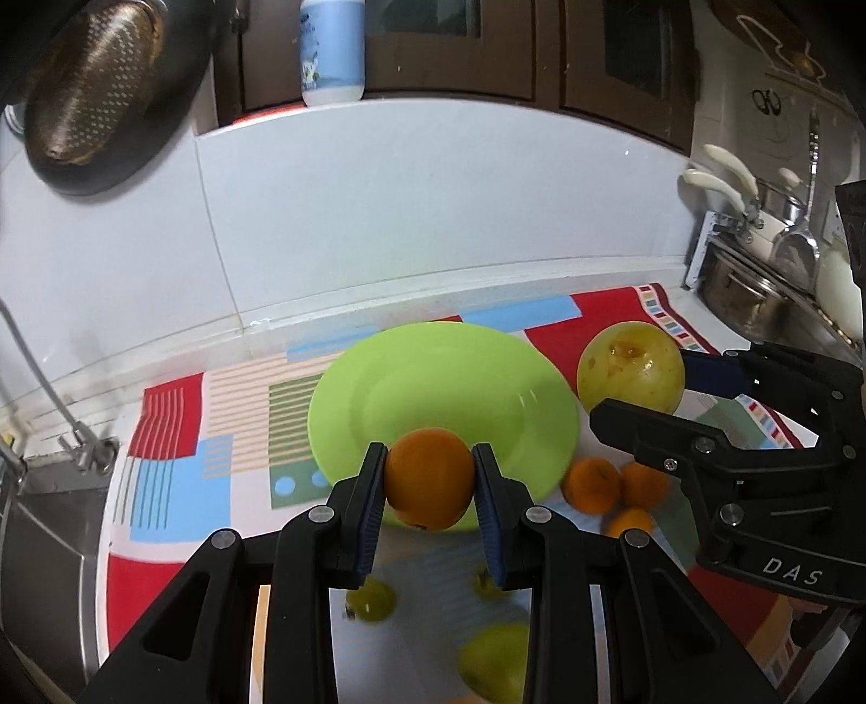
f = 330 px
**Question:** Tell me if the brown round fruit at 428,465 is wider than 1 cm. True or false?
**Answer:** true

**Question:** how far is it the brown round fruit at 428,465 to the green plate at 476,382
(Unit: centimetres) Digits only.
**Answer:** 20.6

**Question:** Of the brown round fruit at 428,465 and the green plate at 476,382, which has the smaller depth?
**Answer:** brown round fruit

